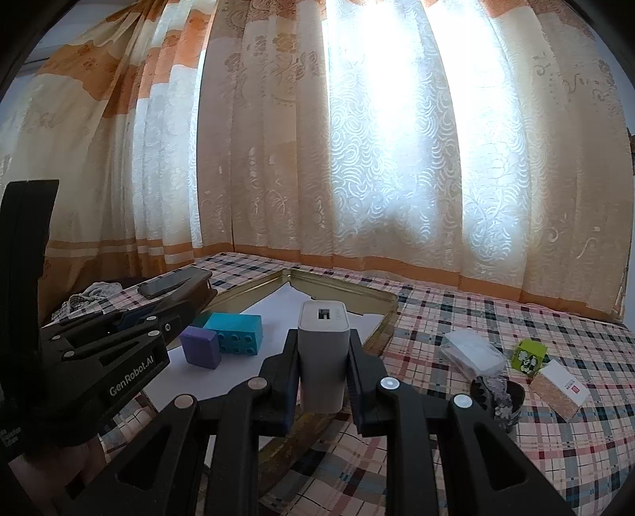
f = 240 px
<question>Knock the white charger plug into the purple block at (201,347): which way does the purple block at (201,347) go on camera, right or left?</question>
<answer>Left</answer>
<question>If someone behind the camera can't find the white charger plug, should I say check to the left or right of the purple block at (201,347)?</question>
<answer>Right</answer>
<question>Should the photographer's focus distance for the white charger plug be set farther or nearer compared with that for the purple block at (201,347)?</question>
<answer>Nearer</answer>
